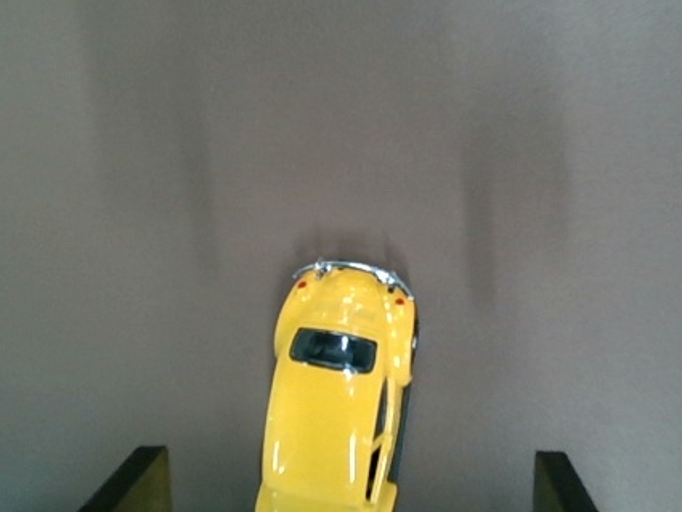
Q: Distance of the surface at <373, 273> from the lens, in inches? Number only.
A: 7.9
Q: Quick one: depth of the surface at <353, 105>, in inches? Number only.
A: 8.1
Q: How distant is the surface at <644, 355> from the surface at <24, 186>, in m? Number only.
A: 0.228
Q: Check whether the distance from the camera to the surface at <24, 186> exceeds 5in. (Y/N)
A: Y
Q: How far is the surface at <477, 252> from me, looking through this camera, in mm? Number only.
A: 206
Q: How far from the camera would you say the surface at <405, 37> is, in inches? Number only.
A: 7.8
